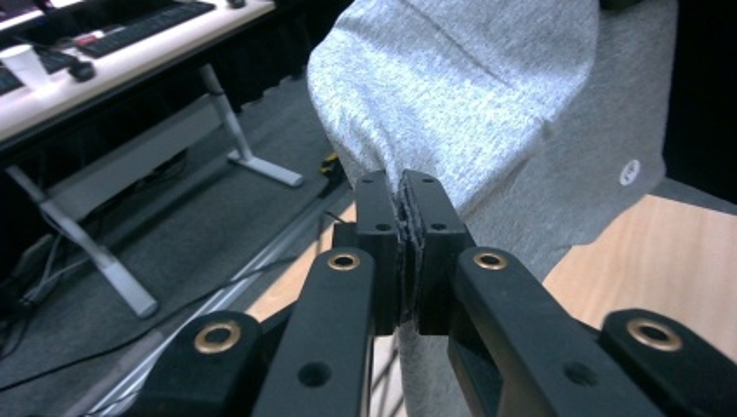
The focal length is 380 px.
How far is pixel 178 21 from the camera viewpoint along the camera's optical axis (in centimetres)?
120.5

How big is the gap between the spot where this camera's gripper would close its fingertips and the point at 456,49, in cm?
10.3

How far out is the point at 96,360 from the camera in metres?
1.21

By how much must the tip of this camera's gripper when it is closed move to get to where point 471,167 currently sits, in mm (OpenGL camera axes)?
(31, 18, -38)

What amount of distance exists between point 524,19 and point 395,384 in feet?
1.15

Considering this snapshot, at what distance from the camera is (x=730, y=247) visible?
44.1 centimetres

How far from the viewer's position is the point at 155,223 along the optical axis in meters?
1.66

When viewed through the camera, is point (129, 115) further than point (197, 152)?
No

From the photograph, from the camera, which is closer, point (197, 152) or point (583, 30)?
point (583, 30)

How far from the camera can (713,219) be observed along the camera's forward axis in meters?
0.47

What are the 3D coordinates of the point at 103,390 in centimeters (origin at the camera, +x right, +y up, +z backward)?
(-80.0, -54.7, -112.8)

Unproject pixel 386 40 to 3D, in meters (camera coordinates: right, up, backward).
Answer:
(0.008, 0.078, -0.174)

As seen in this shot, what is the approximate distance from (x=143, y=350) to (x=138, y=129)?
3.564ft

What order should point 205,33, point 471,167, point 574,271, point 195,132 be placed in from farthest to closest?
point 195,132 > point 205,33 > point 574,271 > point 471,167

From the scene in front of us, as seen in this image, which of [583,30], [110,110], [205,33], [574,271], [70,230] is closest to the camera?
[583,30]

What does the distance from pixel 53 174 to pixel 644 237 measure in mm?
1824

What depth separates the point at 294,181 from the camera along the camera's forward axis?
1.67m

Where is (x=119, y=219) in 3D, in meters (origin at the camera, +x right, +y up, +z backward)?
(-1.144, -0.050, -1.717)

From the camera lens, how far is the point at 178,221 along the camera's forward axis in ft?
5.39

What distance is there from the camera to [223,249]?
1.48 meters

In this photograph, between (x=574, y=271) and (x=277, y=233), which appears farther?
(x=277, y=233)

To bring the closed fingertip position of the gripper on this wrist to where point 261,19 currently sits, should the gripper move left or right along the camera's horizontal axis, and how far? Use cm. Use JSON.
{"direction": "left", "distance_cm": 33.2}

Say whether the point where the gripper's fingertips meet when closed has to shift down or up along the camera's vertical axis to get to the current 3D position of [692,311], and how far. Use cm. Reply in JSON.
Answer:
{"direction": "down", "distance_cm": 10.6}

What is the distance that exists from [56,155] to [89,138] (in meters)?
0.17

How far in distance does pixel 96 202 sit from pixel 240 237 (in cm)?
52.4

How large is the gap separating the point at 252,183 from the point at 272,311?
1377 millimetres

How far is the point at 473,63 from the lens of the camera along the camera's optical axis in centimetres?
17.4
